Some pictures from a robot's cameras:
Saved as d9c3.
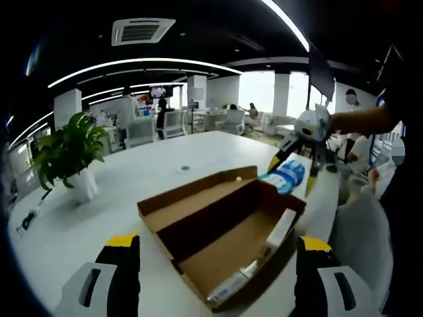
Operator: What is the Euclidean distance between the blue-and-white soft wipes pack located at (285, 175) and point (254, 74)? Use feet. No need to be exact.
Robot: 17
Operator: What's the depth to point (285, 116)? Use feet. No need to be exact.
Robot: 13
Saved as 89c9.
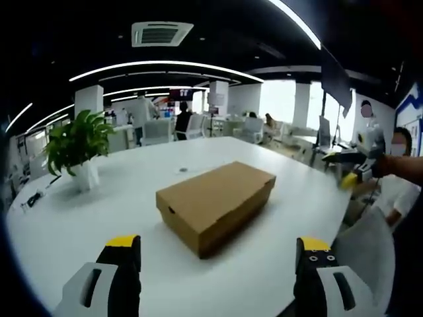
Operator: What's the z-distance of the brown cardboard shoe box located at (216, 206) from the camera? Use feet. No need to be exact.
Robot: 1
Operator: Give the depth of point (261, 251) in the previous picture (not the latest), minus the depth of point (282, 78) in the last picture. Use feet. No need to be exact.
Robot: -11
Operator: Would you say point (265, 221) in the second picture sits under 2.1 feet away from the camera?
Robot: yep
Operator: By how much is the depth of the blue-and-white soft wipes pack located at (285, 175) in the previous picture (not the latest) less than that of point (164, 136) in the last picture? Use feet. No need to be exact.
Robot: 5
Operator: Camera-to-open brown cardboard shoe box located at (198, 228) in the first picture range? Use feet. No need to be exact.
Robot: 1
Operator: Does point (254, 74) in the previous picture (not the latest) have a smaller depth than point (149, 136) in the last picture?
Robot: nope
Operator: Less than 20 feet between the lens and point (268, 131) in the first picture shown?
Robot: yep
